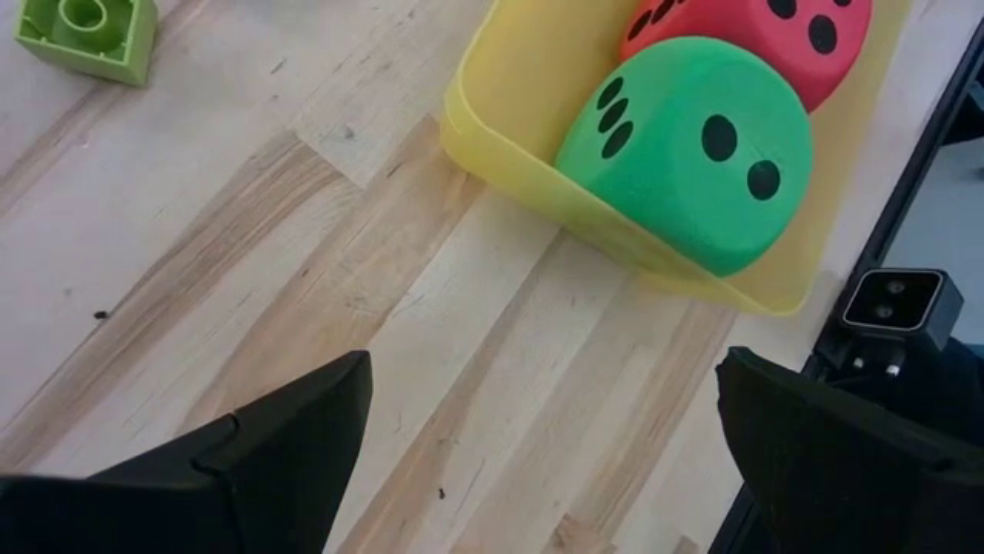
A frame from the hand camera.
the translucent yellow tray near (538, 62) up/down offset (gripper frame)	up 2.9in
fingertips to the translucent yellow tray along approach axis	7.1in
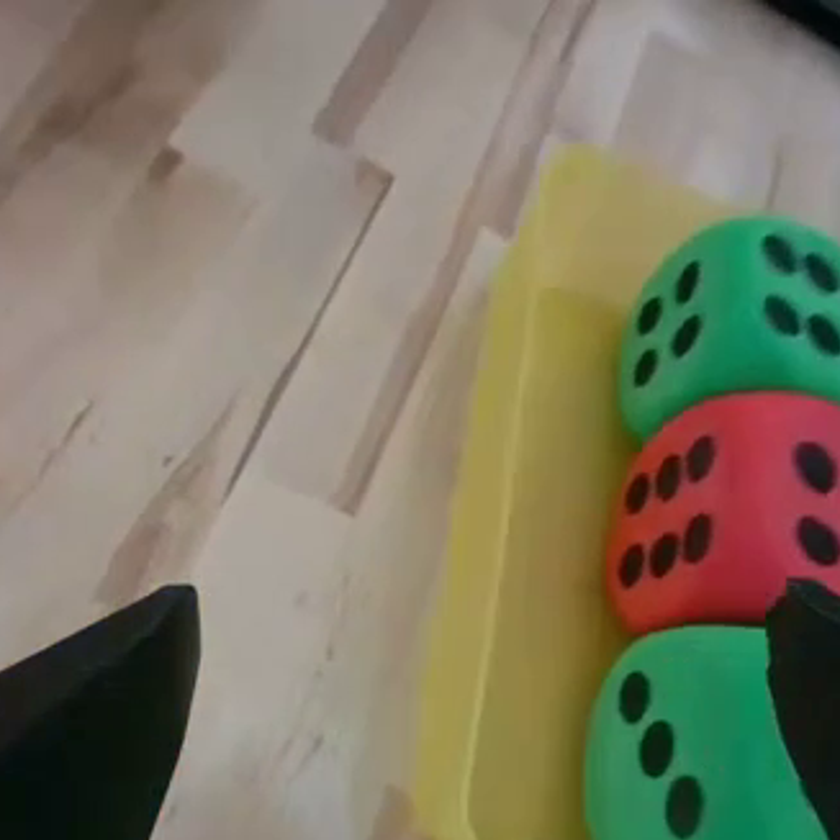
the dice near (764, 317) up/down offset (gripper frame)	up 0.3in
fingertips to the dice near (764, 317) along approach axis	7.6in
